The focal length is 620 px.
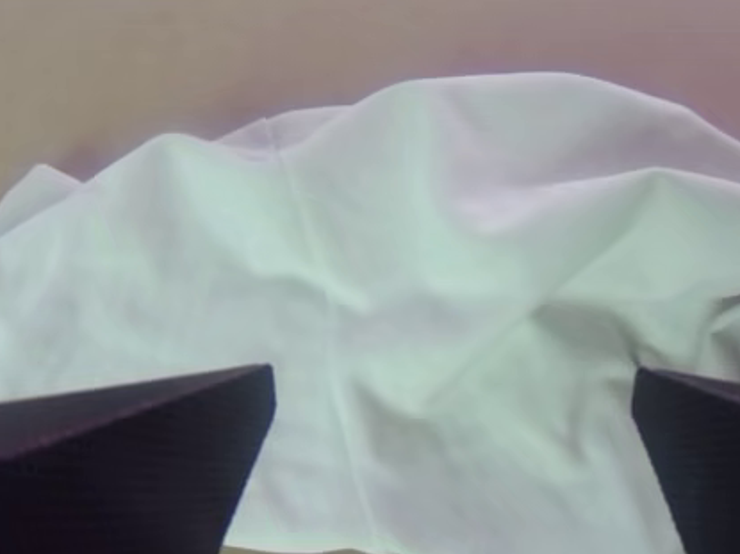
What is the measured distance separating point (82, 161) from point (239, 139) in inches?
3.24

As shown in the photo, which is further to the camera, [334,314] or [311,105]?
[311,105]

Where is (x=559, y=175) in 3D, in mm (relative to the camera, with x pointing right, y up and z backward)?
(66, 36, -207)

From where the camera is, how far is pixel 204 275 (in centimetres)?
23.5

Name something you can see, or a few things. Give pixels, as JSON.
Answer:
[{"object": "cloth", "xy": [441, 269]}]

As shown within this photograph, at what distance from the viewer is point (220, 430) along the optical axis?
0.090m

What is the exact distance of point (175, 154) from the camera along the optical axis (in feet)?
0.765

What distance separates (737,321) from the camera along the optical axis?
21.6 centimetres

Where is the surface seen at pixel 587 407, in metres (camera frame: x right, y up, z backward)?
(0.080, -0.050, -0.217)

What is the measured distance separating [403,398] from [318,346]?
0.038 m

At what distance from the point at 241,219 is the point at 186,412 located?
160 mm

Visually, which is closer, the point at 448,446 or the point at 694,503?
the point at 694,503

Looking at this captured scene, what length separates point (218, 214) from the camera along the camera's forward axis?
23.4 cm

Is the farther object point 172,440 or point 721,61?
point 721,61

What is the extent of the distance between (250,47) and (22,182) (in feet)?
0.444

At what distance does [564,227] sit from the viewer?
20.0cm

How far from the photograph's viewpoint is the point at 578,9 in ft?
1.008

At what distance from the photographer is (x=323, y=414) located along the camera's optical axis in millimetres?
229
